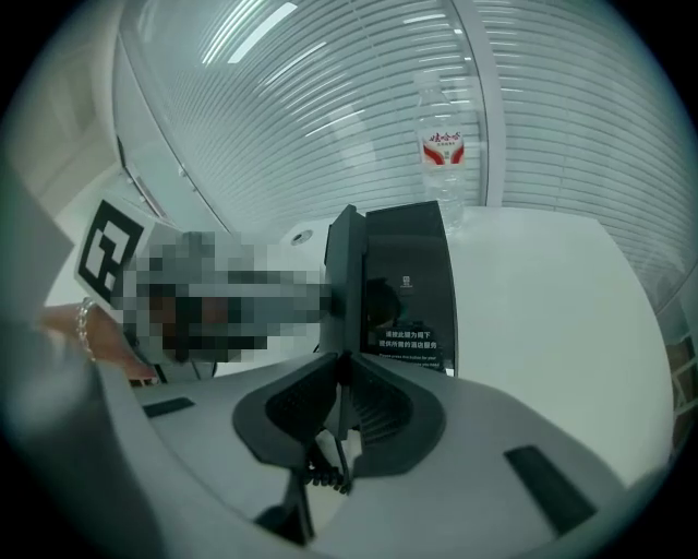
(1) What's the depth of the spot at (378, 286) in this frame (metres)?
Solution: about 0.135 m
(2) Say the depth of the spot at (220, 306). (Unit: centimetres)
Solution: about 8.7 cm
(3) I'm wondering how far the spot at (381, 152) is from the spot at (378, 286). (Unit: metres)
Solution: about 0.335 m
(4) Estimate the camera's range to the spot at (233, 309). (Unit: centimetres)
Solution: about 9.1 cm
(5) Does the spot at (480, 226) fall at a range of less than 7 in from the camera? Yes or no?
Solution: no
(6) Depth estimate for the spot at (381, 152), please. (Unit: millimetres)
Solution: about 311 mm
